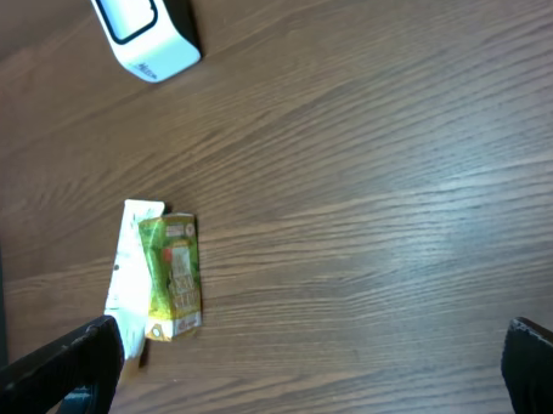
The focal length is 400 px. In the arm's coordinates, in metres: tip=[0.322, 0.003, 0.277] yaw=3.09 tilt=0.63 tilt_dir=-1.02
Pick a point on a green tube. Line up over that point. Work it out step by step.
Green tube: at (174, 274)
Where the gripper would land: (432, 256)
Gap right in the picture: about -0.266 m
Gap up in the picture: about -0.029 m
Picture right, in the arm's axes = (cos(yaw), sin(yaw)) = (cos(3.09), sin(3.09)) = (-0.999, 0.052)
Picture up, in the arm's axes = (-sin(yaw), cos(yaw)) = (-0.052, -0.999)
Move = gap right * picture right + gap up * picture up = -0.266 * (-0.999, 0.052) + (-0.029) * (-0.052, -0.999) = (0.267, 0.015) m
Target = tip + move = (0.322, 0.003) + (0.267, 0.015) = (0.589, 0.018) m
Distance to move = sqrt(0.267^2 + 0.015^2) = 0.267 m
Lined up to begin with (within 0.02 m)? 0.267 >= 0.02, so no
